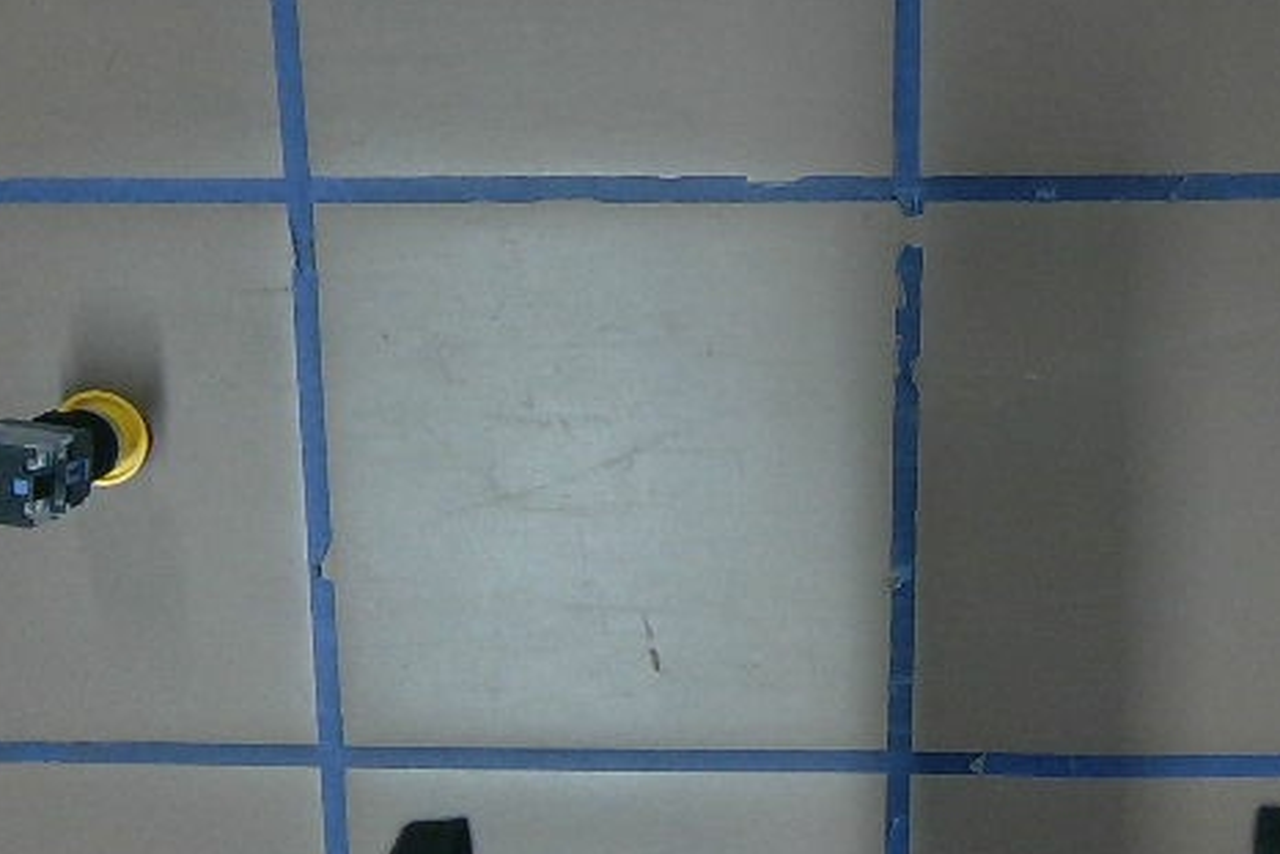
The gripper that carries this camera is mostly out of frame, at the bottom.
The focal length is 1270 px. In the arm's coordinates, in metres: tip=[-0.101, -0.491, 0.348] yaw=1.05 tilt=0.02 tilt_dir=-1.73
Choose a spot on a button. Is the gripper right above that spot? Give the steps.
Button: pixel (6, 473)
Where the gripper would land: (811, 419)
Error right in the image ≈ -0.285 m
Error up in the image ≈ -0.004 m
Image right, in the arm's axes = (cos(yaw), sin(yaw)) = (cos(1.05), sin(1.05)) = (0.498, 0.867)
Image up, in the arm's axes = (-sin(yaw), cos(yaw)) = (-0.867, 0.498)
Move = error right × image right + error up × image up = -0.285 × (0.498, 0.867) + (-0.004) × (-0.867, 0.498) = (-0.138, -0.249) m
Target = tip + move = (-0.101, -0.491) + (-0.138, -0.249) = (-0.239, -0.740) m
Length of the move = √((-0.138)² + (-0.249)²) = 0.285 m
Lined up (within 0.02 m)? 0.285 ≥ 0.02, so no
